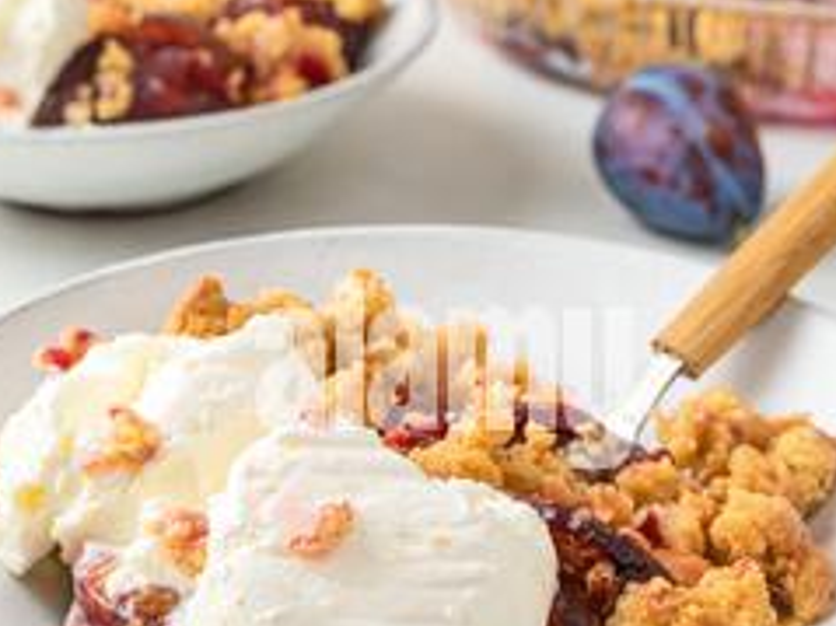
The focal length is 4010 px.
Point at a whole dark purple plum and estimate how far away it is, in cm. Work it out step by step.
Pixel: (683, 152)
Edges: (627, 82), (739, 229)
Size in pixels = sqrt((739 - 627)**2 + (229 - 82)**2) = 185 px
Physical size ~ 4.2 cm
Distance = focal length * physical size / size in pixels = 4010 * 4.2 / 185 = 91.0 cm
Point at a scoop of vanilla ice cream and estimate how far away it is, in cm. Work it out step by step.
Pixel: (365, 585)
Edges: (190, 599), (554, 571)
Size in pixels = sqrt((554 - 190)**2 + (599 - 571)**2) = 365 px
Physical size ~ 5.9 cm
Distance = focal length * physical size / size in pixels = 4010 * 5.9 / 365 = 64.8 cm
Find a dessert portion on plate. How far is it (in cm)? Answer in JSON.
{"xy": [400, 536], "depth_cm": 65.9}
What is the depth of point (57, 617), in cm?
70.4
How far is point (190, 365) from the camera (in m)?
0.711
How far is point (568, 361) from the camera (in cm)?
78.9
